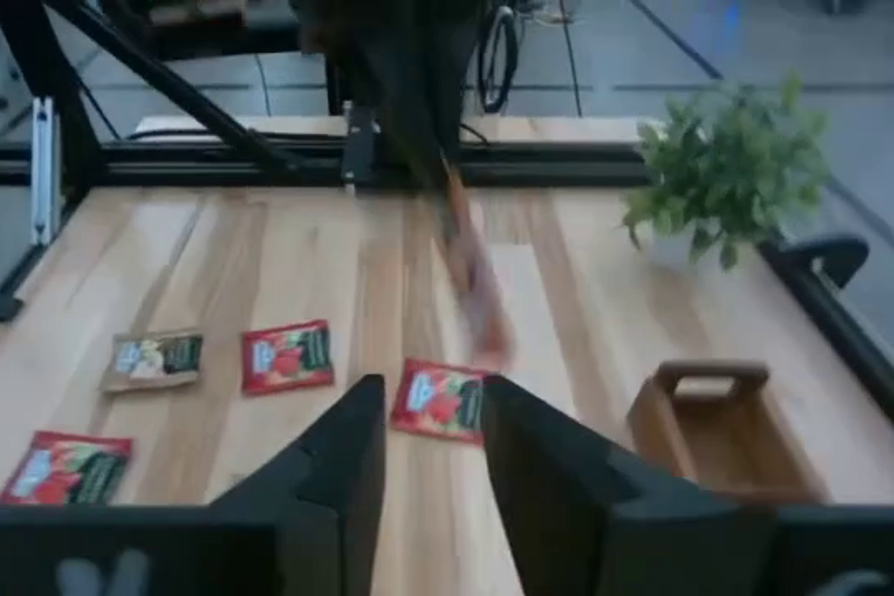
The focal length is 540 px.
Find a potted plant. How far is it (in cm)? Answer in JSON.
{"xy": [732, 156], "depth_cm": 42.2}
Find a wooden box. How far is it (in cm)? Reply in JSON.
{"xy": [706, 432], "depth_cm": 37.8}
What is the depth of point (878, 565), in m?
0.04
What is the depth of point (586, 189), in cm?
61.6
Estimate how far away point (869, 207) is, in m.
2.04
